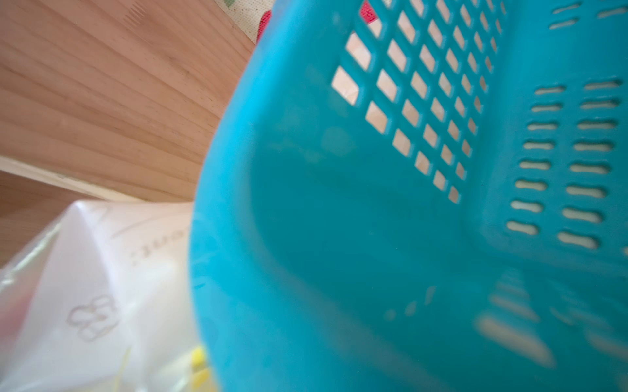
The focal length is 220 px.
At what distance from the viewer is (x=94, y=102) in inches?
4.61

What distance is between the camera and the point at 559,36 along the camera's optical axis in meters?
0.11

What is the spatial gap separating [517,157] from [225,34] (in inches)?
10.06

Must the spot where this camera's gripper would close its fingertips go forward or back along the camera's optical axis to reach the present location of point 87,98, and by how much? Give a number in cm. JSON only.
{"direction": "forward", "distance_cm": 2.0}

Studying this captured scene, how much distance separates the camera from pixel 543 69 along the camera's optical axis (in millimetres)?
105

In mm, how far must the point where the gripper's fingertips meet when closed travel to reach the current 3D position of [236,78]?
209

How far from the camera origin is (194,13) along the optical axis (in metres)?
0.19

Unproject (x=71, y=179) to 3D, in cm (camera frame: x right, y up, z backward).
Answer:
(-11.2, 0.4, -10.0)

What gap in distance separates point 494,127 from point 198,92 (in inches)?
7.76

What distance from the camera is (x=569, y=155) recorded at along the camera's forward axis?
0.09 m

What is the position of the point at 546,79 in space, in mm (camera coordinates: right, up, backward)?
(109, 49, -103)

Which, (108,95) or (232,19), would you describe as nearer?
(108,95)

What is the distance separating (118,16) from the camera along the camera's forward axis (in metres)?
0.14

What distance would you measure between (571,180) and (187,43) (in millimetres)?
250

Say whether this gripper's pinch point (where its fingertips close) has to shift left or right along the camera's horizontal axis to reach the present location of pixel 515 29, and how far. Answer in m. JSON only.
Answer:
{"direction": "right", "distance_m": 0.103}

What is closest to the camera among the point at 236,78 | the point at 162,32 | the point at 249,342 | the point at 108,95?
the point at 249,342

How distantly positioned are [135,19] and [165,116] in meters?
0.07

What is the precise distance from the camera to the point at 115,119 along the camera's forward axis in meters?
0.12

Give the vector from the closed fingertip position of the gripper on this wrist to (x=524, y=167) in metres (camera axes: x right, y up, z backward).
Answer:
(0.093, 0.060, -0.003)

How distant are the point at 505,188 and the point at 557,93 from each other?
0.05 metres

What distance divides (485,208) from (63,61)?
8.58 inches

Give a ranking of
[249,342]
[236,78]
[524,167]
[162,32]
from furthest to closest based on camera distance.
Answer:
[236,78] > [162,32] > [524,167] > [249,342]

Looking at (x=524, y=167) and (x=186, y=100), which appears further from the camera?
(x=186, y=100)

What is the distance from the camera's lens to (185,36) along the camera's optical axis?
18.0 cm

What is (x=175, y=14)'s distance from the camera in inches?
6.98

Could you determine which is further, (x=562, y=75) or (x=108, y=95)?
(x=108, y=95)

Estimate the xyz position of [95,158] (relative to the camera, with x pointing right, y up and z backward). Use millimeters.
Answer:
(-111, 15, -111)
